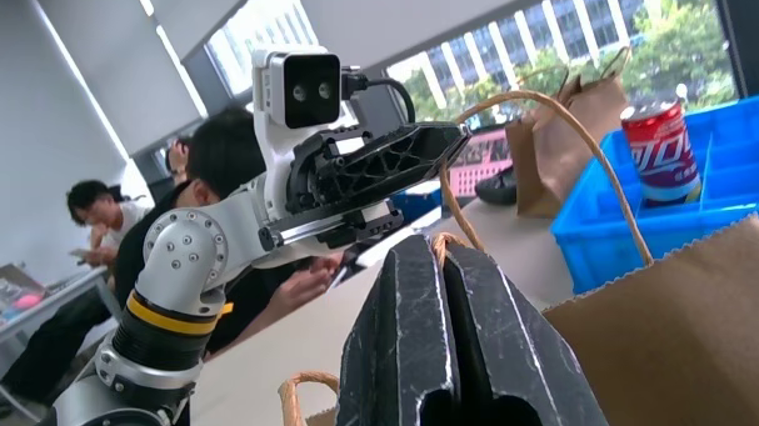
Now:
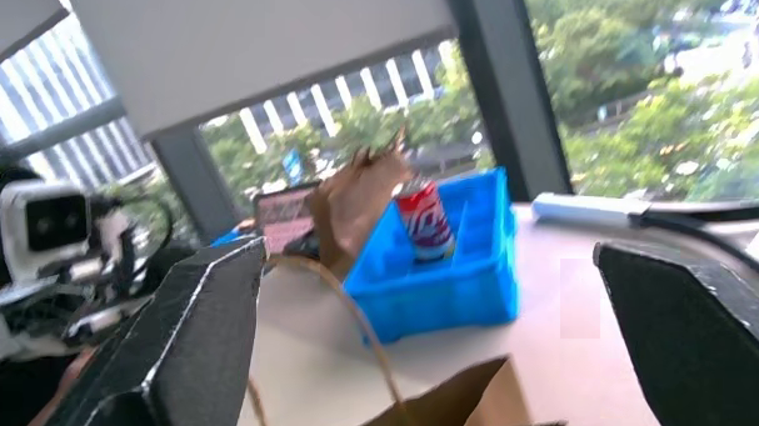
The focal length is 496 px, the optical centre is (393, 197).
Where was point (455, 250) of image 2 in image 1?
[702, 193]
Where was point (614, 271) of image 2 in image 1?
on the gripper
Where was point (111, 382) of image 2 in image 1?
on the gripper
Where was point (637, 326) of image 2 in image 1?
on the gripper
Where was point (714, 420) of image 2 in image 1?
on the gripper
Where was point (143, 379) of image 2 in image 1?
on the gripper
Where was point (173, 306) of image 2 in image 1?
on the gripper
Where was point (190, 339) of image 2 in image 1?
on the gripper
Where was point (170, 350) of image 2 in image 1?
on the gripper
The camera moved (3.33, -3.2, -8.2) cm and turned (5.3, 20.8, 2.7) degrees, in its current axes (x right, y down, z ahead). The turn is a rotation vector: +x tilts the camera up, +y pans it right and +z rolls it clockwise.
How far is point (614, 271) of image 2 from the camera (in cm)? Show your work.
In image 1: it moves with the camera, so can't triangulate
Depth ≈ 9.9 cm
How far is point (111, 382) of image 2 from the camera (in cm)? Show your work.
In image 1: it moves with the camera, so can't triangulate
Depth ≈ 5.8 cm
